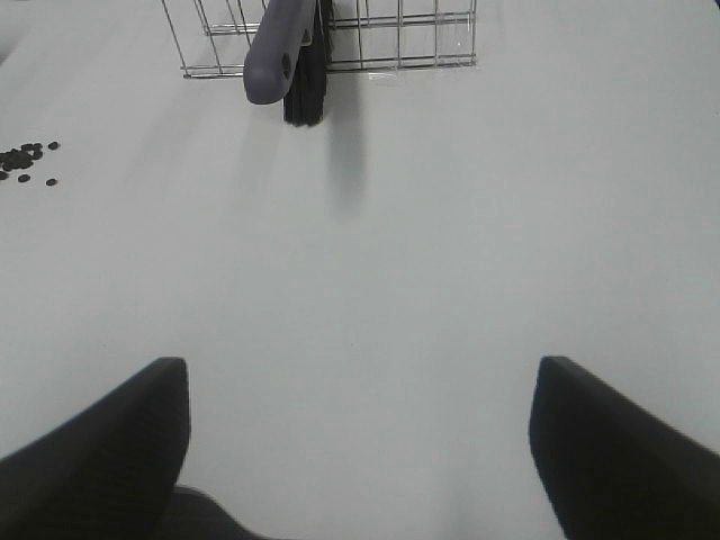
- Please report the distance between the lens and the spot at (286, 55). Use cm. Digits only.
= 36.2
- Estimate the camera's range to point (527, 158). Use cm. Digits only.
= 47.1
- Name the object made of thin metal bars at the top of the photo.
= A wire rack
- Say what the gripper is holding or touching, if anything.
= The gripper isn't holding or touching anything.
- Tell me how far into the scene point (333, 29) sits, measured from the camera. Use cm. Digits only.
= 61.6
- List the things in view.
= A white surface, a wire rack, an object with a dark grey handle and a black part, some small dark pieces, and the dark gripper fingers are in view.
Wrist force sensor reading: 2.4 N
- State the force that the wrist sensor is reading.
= 2.4 N
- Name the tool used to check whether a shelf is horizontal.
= A spirit level
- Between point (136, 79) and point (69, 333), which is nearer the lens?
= point (69, 333)
